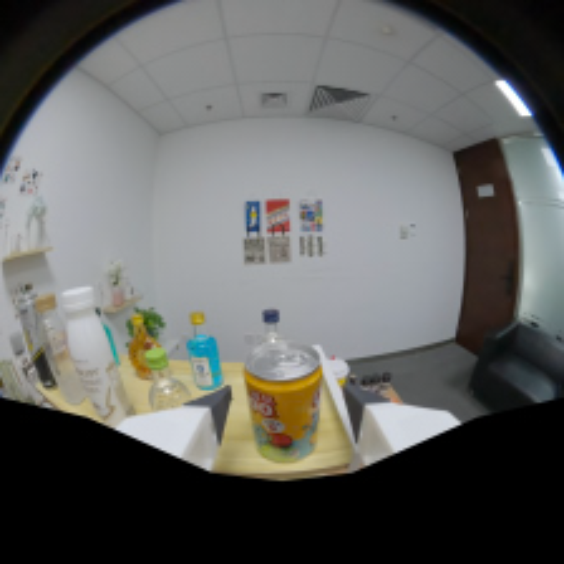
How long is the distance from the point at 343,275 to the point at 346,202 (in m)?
0.683

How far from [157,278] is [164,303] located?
258 millimetres

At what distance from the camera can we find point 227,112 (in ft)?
5.047

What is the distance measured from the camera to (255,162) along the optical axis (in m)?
1.777

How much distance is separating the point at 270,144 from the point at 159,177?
1124 millimetres

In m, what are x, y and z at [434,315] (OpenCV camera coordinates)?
(1.799, 0.384, 2.129)

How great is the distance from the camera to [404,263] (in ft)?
6.557

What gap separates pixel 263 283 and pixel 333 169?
1249 millimetres

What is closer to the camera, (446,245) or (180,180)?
(180,180)

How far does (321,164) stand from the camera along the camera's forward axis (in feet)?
5.927

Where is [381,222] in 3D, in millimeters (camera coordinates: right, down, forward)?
(960, -588, 1921)

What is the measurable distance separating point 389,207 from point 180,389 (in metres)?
2.247

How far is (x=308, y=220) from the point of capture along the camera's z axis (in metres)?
1.889

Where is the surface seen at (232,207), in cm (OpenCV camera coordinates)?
(-43.6, -67.2, 183.6)

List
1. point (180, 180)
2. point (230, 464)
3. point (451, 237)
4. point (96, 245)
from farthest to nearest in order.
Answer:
point (451, 237)
point (180, 180)
point (96, 245)
point (230, 464)

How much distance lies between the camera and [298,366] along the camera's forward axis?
129 millimetres

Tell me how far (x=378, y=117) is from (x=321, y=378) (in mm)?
2412

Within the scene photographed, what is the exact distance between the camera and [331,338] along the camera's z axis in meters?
2.085

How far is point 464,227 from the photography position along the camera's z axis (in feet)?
6.428

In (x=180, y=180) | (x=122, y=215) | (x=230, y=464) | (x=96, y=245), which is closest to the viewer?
(x=230, y=464)

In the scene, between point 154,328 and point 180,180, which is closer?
point 154,328

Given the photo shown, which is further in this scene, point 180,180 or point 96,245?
point 180,180

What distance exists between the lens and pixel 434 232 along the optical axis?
1962 mm
